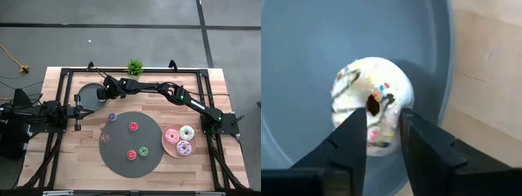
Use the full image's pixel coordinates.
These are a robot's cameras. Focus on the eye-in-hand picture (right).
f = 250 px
I need to move sideways to line up with the tiny cream donut at 370,102, and the move is 0.3 inches left.
In end-effector coordinates, the vertical delta from the gripper's pointing axis to the tiny cream donut at 370,102 is 0.2 inches up.
